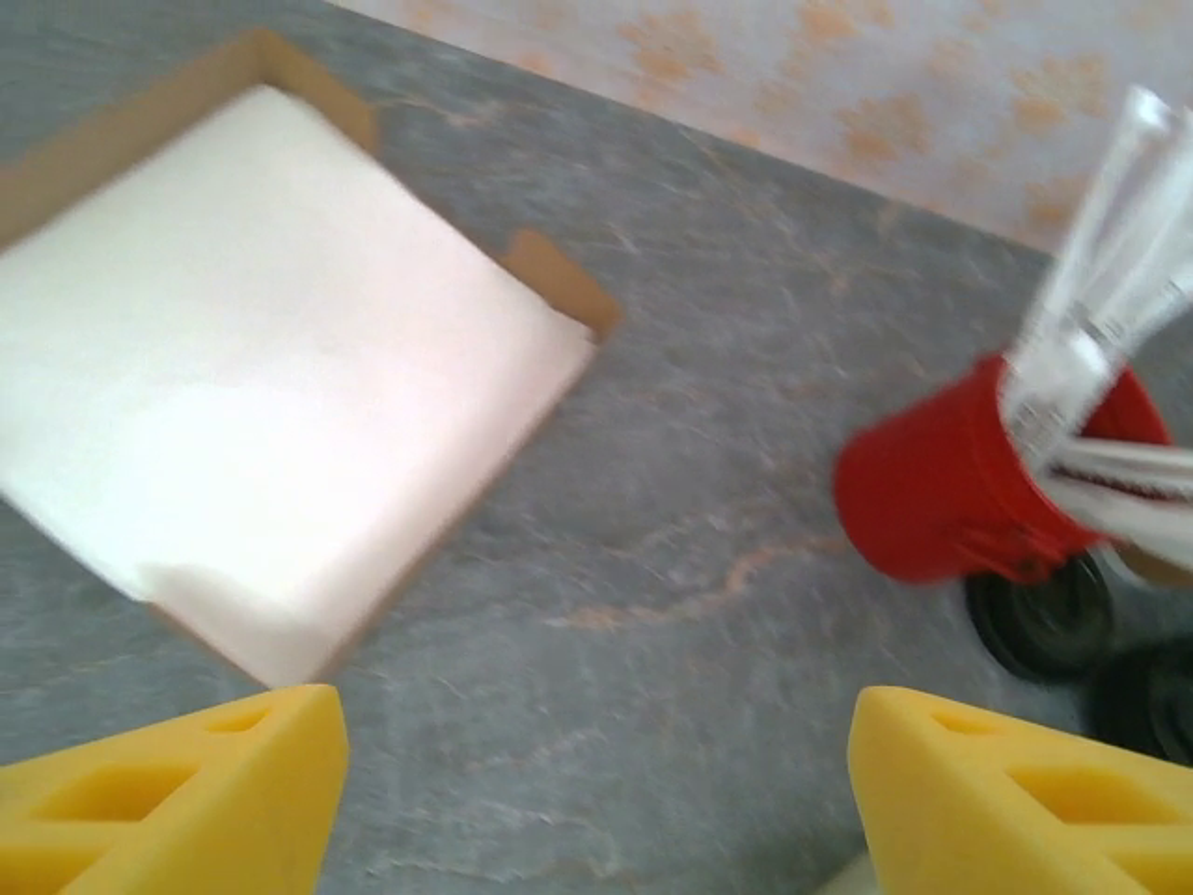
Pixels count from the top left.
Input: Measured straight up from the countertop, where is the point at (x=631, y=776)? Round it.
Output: It's 0 inches up.
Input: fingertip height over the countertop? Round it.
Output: The tips are 9 inches up.
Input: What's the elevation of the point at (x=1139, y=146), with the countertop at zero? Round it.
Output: Its height is 7 inches.
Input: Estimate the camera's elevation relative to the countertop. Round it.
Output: The camera is at 13 inches.
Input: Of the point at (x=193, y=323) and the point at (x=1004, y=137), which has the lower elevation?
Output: It's the point at (x=193, y=323).
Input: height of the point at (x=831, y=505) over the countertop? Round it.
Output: Its height is 0 inches.
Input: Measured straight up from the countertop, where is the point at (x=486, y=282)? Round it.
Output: Its height is 1 inch.
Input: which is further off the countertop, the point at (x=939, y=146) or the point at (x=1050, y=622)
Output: It's the point at (x=939, y=146).
